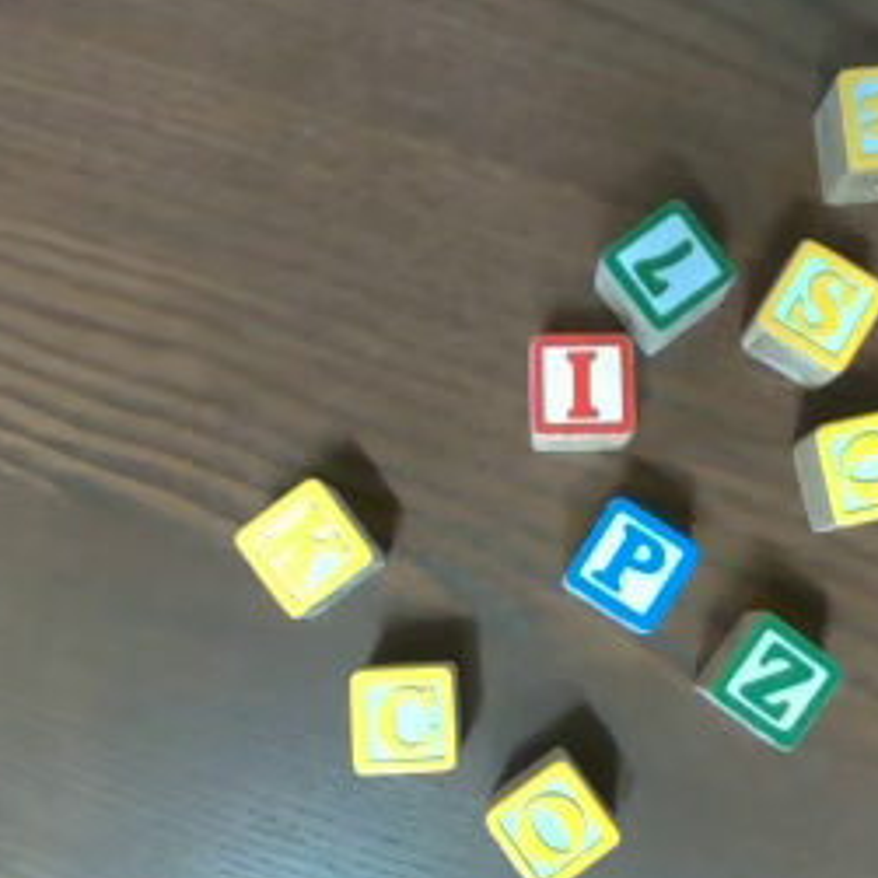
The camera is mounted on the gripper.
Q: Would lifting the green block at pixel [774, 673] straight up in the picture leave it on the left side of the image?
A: No.
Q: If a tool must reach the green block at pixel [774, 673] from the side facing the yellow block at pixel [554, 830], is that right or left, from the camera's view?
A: Left.
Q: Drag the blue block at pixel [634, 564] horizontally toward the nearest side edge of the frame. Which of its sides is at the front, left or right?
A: Right.
